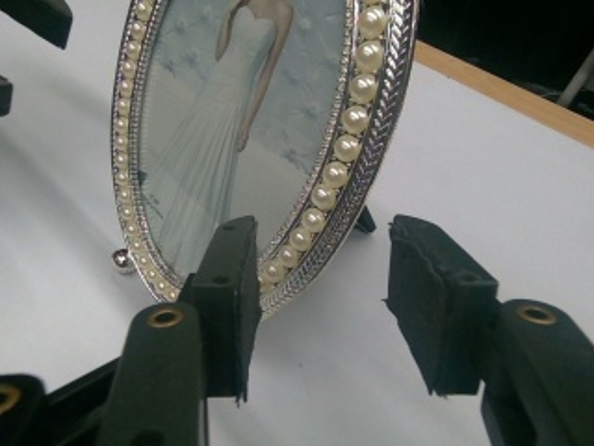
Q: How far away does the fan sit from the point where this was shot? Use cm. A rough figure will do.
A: not in frame
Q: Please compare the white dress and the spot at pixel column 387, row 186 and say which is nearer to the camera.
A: white dress
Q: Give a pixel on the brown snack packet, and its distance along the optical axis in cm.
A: not in view
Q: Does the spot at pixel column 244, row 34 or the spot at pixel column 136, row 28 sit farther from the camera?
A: spot at pixel column 136, row 28
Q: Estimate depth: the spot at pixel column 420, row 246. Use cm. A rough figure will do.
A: 9
